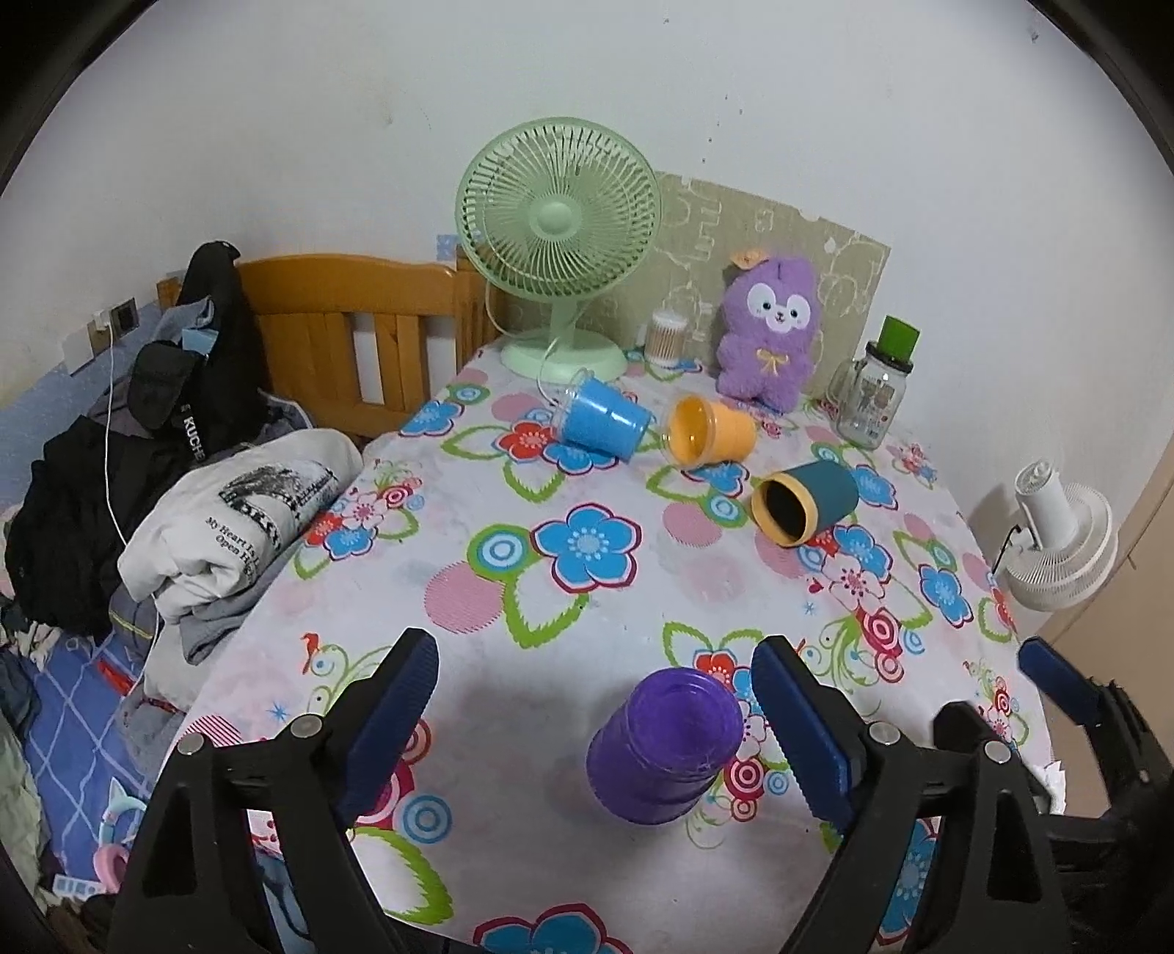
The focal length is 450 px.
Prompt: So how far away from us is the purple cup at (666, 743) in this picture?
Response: Looks like 16.5 centimetres.

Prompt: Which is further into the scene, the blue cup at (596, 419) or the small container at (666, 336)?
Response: That's the small container.

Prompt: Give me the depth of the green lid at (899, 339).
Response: It's roughly 45.3 centimetres from the lens.

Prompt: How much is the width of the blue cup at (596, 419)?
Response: Just about 8.2 centimetres.

